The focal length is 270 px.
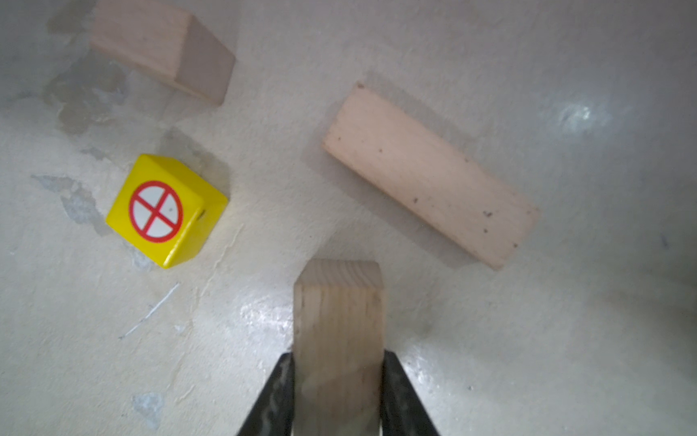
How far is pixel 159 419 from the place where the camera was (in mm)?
126

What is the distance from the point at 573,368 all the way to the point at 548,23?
12.4cm

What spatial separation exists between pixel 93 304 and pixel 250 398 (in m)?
0.084

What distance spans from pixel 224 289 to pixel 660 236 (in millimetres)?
172

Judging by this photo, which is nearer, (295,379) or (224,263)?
(295,379)

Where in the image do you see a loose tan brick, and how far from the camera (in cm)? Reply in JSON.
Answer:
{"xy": [430, 175], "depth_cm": 9.4}

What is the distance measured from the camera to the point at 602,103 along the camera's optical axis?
10.3cm

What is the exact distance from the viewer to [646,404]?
0.114 m

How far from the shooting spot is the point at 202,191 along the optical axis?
100 mm

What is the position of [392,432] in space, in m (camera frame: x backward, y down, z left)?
(-0.076, 0.055, -0.012)

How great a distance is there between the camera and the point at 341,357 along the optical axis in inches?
3.37

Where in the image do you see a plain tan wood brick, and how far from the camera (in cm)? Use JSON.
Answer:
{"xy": [338, 314], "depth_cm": 8.5}

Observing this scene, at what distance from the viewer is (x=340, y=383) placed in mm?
86

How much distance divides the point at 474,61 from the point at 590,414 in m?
0.139

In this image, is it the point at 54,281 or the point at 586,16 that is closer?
the point at 586,16

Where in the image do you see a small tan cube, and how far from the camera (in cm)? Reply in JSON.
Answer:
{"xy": [164, 40], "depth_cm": 7.9}

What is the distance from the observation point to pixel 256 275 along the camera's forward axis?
116 mm

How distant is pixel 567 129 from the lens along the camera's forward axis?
0.104m

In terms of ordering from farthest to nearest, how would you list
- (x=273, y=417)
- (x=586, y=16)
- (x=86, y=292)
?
(x=86, y=292) → (x=586, y=16) → (x=273, y=417)

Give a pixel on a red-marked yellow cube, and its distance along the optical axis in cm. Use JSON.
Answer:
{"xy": [166, 210], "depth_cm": 9.5}

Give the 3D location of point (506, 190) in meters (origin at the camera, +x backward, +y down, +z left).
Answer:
(-0.094, -0.009, -0.052)
